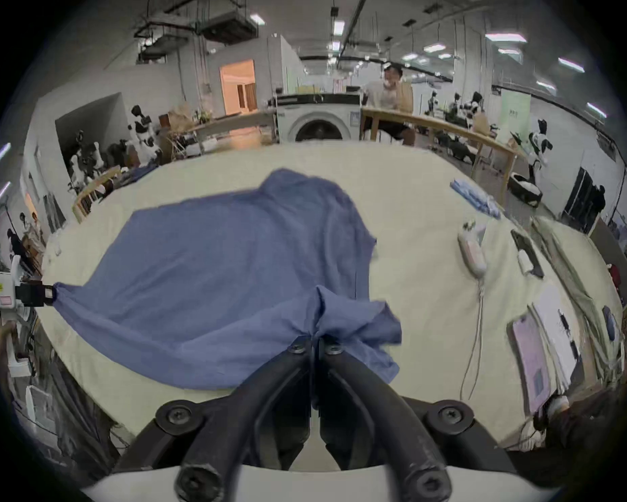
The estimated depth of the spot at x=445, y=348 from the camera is 179 mm.
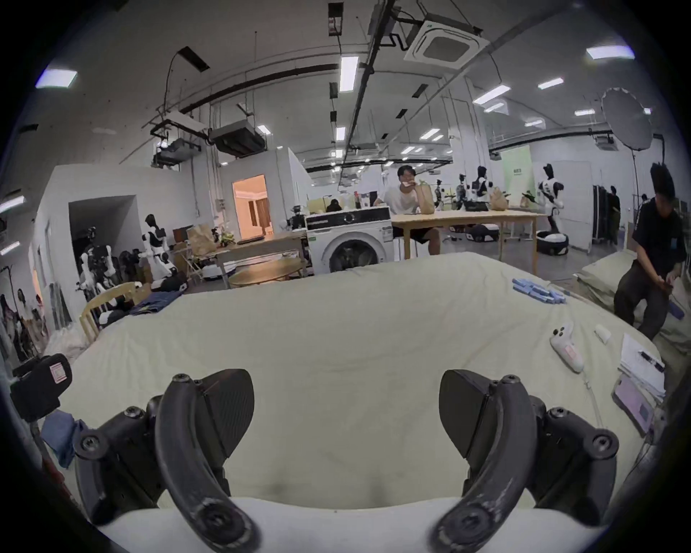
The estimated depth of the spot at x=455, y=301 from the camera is 540 mm.
